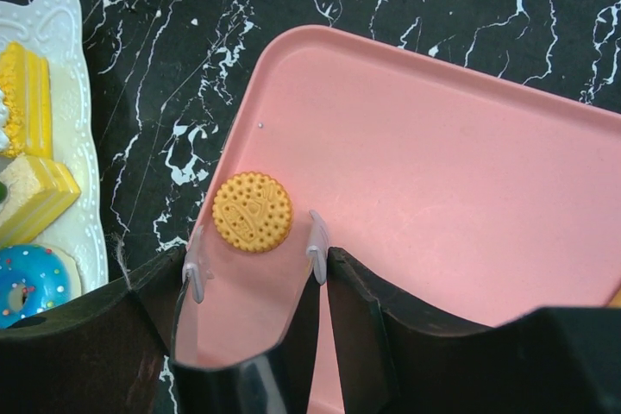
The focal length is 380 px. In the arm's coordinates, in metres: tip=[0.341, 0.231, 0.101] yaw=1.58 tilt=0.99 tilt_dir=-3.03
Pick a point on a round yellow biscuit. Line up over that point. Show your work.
Round yellow biscuit: at (253, 211)
Where the gripper would land: (280, 253)
Gap right in the image ≈ -0.015 m
Gap up in the image ≈ 0.024 m
Image right, in the arm's axes = (cos(yaw), sin(yaw)) = (cos(1.58), sin(1.58)) = (-0.009, 1.000)
Image up, in the arm's axes = (-sin(yaw), cos(yaw)) = (-1.000, -0.009)
Move = gap right × image right + gap up × image up = -0.015 × (-0.009, 1.000) + 0.024 × (-1.000, -0.009) = (-0.024, -0.015) m
New position = tip + move = (0.341, 0.231) + (-0.024, -0.015) = (0.317, 0.216) m
Distance to move = √((-0.024)² + (-0.015)²) = 0.028 m
Already lined up (within 0.02 m)? 0.028 ≥ 0.02, so no
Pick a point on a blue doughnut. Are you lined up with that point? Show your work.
Blue doughnut: at (15, 285)
Where the gripper would land: (280, 253)
Gap right in the image ≈ -0.154 m
Gap up in the image ≈ -0.019 m
Image right, in the arm's axes = (cos(yaw), sin(yaw)) = (cos(1.58), sin(1.58)) = (-0.009, 1.000)
Image up, in the arm's axes = (-sin(yaw), cos(yaw)) = (-1.000, -0.009)
Move = gap right × image right + gap up × image up = -0.154 × (-0.009, 1.000) + (-0.019) × (-1.000, -0.009) = (0.020, -0.154) m
New position = tip + move = (0.341, 0.231) + (0.020, -0.154) = (0.361, 0.077) m
Distance to move = √(0.020² + (-0.154)²) = 0.155 m
Lined up (within 0.02 m)? 0.155 ≥ 0.02, so no
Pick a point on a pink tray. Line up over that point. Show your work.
Pink tray: at (468, 172)
Where the gripper would land: (280, 253)
Gap right in the image ≈ 0.111 m
Gap up in the image ≈ 0.046 m
Image right, in the arm's axes = (cos(yaw), sin(yaw)) = (cos(1.58), sin(1.58)) = (-0.009, 1.000)
Image up, in the arm's axes = (-sin(yaw), cos(yaw)) = (-1.000, -0.009)
Move = gap right × image right + gap up × image up = 0.111 × (-0.009, 1.000) + 0.046 × (-1.000, -0.009) = (-0.047, 0.111) m
New position = tip + move = (0.341, 0.231) + (-0.047, 0.111) = (0.294, 0.342) m
Distance to move = √((-0.047)² + 0.111²) = 0.121 m
Already lined up (within 0.02 m)? 0.121 ≥ 0.02, so no
